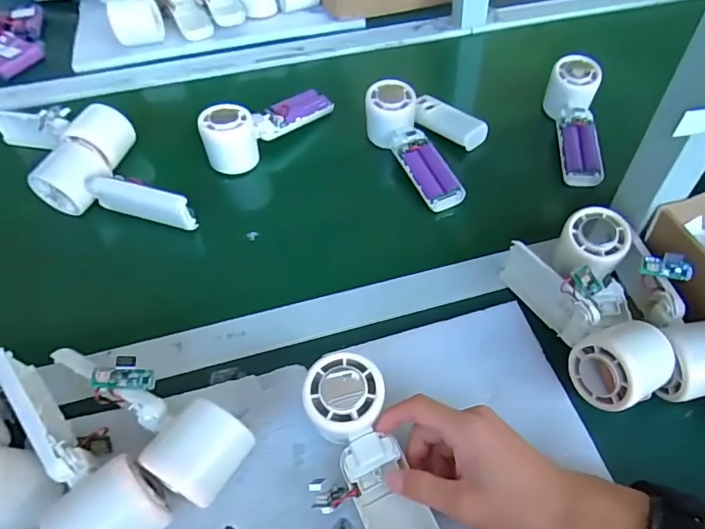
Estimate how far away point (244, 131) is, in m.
0.538
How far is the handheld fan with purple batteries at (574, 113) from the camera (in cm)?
56.9
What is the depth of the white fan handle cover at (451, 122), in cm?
58.1
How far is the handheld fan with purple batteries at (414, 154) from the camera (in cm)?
54.5
